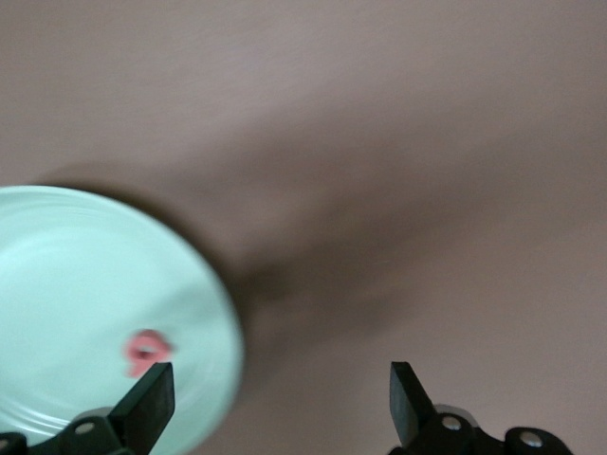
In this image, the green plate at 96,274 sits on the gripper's left.
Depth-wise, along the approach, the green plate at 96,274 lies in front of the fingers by 6.0 centimetres.
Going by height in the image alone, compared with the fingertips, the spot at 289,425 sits lower.
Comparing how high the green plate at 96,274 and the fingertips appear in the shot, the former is higher.
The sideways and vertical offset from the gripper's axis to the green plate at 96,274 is 11.7 centimetres to the left and 3.1 centimetres up.
